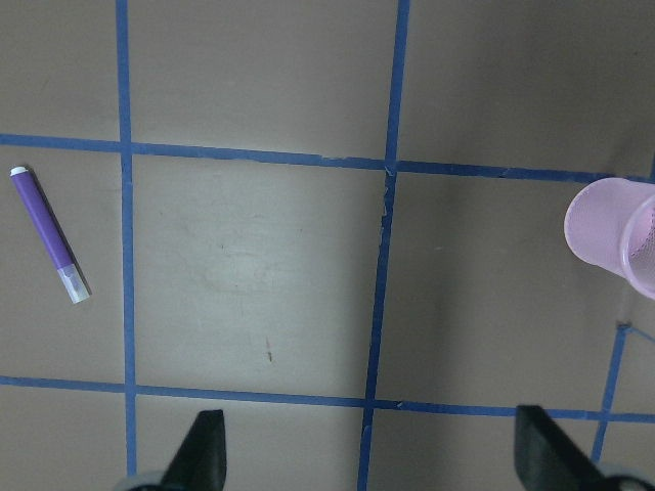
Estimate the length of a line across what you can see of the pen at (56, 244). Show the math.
Actual span ≈ 13.6 cm
Opposite edges: (17, 165), (84, 300)
Apparent span = √((84 − 17)² + (300 − 165)²) = 151 px
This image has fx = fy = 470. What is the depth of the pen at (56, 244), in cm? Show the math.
Distance from the camera = focal length × actual span ÷ apparent span = 470 × 13.6 ÷ 151 = 42.3 cm
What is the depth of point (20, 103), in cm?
42.1
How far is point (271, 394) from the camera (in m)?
0.480
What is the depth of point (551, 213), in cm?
44.0
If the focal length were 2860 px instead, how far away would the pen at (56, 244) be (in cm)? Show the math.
Distance from the camera = focal length × actual span ÷ apparent span = 2860 × 13.6 ÷ 151 = 257.6 cm
